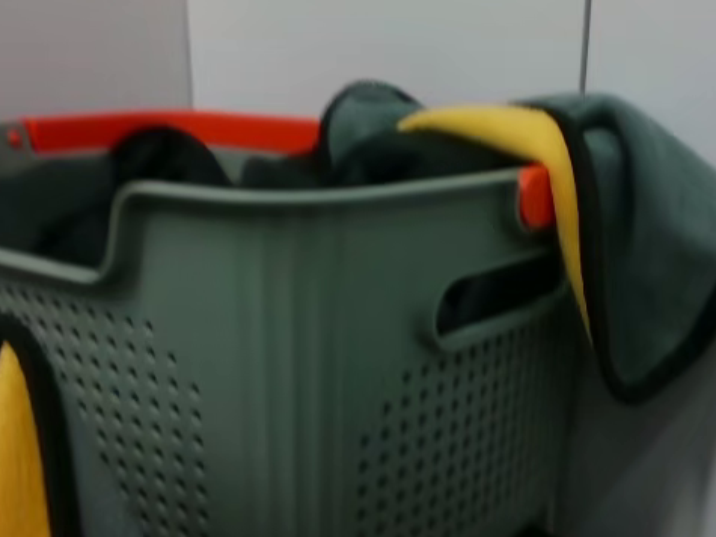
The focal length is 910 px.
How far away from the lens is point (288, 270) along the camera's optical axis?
11.75 inches

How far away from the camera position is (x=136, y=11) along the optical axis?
0.749 metres

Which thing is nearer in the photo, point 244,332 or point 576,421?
point 244,332

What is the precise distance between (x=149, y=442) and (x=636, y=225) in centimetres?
21.9

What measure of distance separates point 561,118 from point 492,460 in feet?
0.495

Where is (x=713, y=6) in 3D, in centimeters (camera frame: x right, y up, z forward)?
(16.3, 12.0, 42.2)

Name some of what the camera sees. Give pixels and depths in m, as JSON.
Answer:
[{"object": "storage box", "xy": [278, 395], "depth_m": 0.315}]

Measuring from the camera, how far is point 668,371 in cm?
39.2

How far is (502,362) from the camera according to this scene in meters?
0.387

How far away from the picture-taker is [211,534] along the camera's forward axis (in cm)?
34.6

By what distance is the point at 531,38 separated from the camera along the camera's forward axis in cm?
52.1

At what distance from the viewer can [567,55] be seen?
50.5 centimetres

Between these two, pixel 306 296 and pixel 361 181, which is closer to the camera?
pixel 306 296

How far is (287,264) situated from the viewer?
0.977ft

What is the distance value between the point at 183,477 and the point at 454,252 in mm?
133

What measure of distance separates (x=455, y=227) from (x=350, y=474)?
98mm

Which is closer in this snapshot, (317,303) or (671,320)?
(317,303)

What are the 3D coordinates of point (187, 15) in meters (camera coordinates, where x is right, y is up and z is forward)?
(-0.140, 0.208, 0.774)
